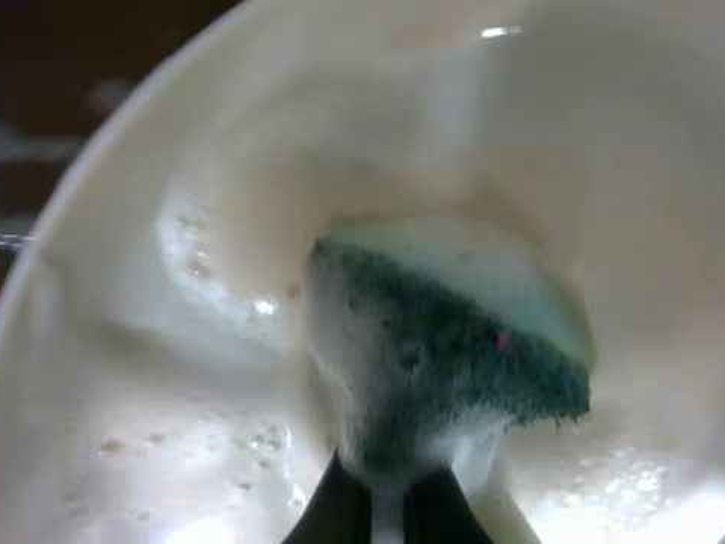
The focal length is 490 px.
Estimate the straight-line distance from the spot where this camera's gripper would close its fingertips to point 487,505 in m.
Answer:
0.03

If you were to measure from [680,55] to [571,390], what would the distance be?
6.4 cm

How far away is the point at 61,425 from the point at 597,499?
10.9 centimetres

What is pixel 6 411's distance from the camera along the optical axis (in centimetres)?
8.4

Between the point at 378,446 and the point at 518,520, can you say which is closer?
the point at 378,446

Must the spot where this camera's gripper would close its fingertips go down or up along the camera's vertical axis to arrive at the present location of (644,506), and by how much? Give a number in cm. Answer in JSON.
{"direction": "down", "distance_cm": 2.1}

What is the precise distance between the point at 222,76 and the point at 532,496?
10.2 centimetres

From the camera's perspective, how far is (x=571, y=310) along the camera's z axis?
0.303 feet

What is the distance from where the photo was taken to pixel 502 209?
8.6cm

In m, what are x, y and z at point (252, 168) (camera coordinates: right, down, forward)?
(-0.017, -0.016, 0.079)

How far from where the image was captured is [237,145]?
0.08 m

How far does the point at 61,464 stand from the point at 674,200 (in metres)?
0.12

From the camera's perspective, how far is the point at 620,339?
3.81 inches

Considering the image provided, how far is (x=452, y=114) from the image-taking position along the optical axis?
8.0cm

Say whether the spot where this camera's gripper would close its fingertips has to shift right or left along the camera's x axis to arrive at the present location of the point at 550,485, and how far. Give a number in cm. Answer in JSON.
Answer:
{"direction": "right", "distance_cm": 3.6}

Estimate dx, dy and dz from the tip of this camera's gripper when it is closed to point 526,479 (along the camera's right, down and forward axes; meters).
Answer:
(0.030, 0.011, 0.008)

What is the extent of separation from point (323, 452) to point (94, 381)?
41mm

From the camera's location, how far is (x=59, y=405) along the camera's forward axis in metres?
0.09

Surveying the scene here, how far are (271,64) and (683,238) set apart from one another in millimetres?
82

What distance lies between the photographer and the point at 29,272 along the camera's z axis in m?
0.08

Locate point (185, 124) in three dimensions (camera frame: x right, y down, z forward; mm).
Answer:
(-27, -22, 76)

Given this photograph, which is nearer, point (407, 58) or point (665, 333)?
point (407, 58)

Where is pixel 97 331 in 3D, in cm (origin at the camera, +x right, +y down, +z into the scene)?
(-4.3, 1.0, 8.2)

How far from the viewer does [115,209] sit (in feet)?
0.26
